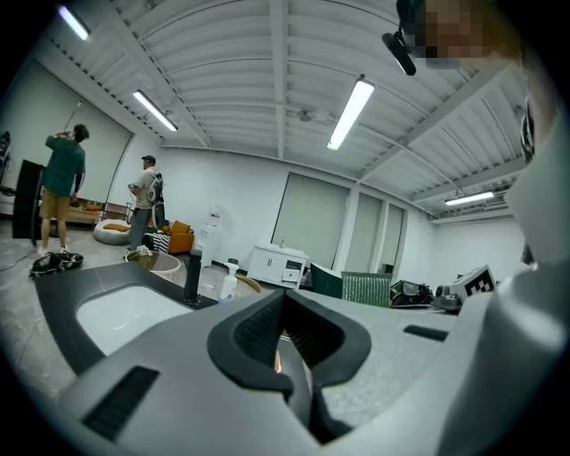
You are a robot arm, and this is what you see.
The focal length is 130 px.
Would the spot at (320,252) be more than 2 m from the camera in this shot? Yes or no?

Yes

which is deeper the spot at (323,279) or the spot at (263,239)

The spot at (263,239)

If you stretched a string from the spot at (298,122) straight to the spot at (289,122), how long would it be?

0.16 m

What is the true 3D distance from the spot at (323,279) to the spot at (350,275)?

2.34 m

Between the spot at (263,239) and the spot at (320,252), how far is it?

1.39 m

